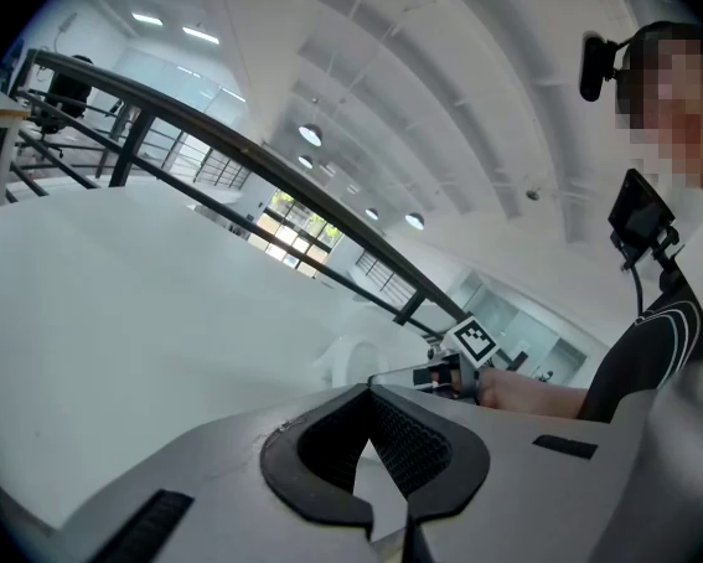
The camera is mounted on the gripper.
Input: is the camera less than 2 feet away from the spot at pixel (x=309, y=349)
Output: yep
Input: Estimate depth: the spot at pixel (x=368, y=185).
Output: 20.7 feet
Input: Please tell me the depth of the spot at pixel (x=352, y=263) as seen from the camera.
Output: 25.8 feet
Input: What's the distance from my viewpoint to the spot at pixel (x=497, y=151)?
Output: 8.2 feet
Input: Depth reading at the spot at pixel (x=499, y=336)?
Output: 13.7 feet
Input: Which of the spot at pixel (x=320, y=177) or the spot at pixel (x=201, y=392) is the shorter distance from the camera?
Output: the spot at pixel (x=201, y=392)
